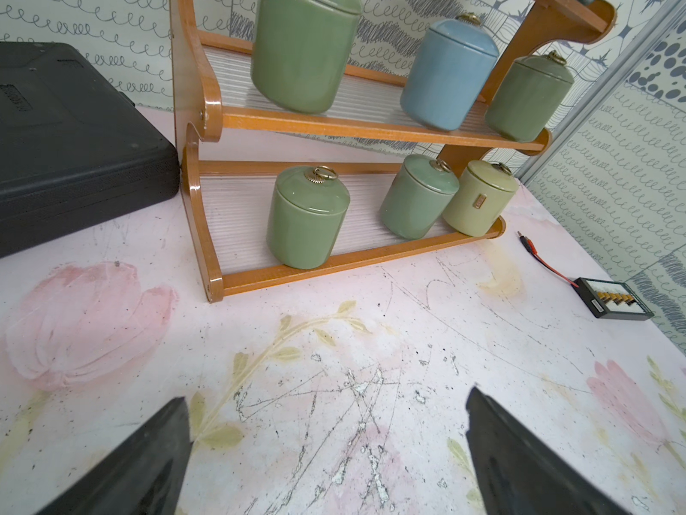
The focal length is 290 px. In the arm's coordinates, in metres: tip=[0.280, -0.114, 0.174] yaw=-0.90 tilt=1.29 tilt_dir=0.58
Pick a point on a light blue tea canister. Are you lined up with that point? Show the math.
Light blue tea canister: at (457, 54)
Where the gripper would land if it went straight down: (259, 496)
Error right in the image ≈ 0.100 m
Error up in the image ≈ 0.276 m
Image right, in the arm's axes = (cos(yaw), sin(yaw)) = (cos(-0.90), sin(-0.90)) = (0.622, -0.783)
Image up, in the arm's axes = (-sin(yaw), cos(yaw)) = (0.783, 0.622)
Move = error right × image right + error up × image up = 0.100 × (0.622, -0.783) + 0.276 × (0.783, 0.622) = (0.278, 0.093) m
Goal = tip + move = (0.280, -0.114) + (0.278, 0.093) = (0.558, -0.021) m
Length of the move = √(0.278² + 0.093²) = 0.293 m
Lined up (within 0.02 m)? 0.293 ≥ 0.02, so no
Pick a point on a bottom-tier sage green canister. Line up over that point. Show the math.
Bottom-tier sage green canister: at (488, 186)
Where the gripper would land if it went straight down: (259, 496)
Error right in the image ≈ 0.253 m
Error up in the image ≈ 0.322 m
Image right, in the arm's axes = (cos(yaw), sin(yaw)) = (cos(-0.90), sin(-0.90)) = (0.622, -0.783)
Image up, in the arm's axes = (-sin(yaw), cos(yaw)) = (0.783, 0.622)
Move = error right × image right + error up × image up = 0.253 × (0.622, -0.783) + 0.322 × (0.783, 0.622) = (0.409, 0.002) m
Goal = tip + move = (0.280, -0.114) + (0.409, 0.002) = (0.689, -0.112) m
Length of the move = √(0.409² + 0.002²) = 0.409 m
Lined up to begin with (within 0.02 m)? 0.409 ≥ 0.02, so no
